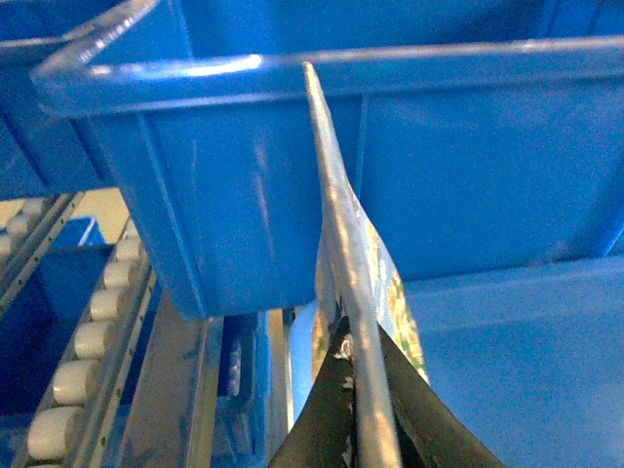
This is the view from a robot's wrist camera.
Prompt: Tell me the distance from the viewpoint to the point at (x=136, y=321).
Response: That's 346 mm.

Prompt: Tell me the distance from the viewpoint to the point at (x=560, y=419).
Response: That's 241 mm.

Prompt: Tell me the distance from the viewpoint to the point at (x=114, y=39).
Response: That's 218 mm.

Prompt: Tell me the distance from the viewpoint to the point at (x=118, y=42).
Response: That's 223 mm.

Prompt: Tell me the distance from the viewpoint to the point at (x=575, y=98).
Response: That's 204 mm.

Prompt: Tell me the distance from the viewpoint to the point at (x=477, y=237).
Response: That's 261 mm.

